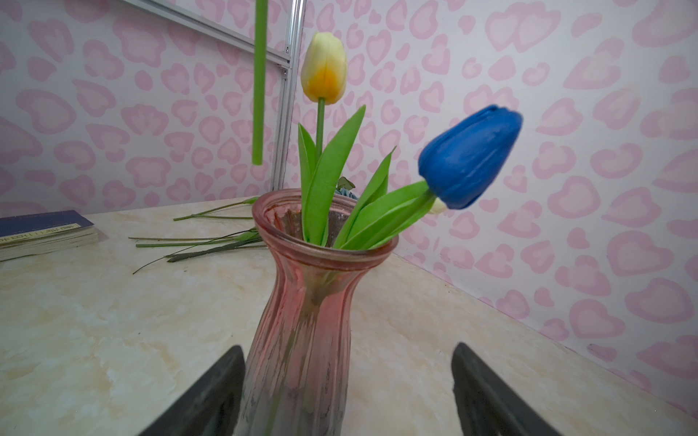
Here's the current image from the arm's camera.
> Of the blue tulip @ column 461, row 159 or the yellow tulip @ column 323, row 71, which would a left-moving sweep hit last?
the yellow tulip
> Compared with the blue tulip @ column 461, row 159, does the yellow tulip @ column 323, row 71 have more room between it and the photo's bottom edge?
yes
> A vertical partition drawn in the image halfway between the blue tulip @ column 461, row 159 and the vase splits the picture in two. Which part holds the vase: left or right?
left
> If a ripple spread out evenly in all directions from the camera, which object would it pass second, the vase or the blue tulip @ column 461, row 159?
the vase
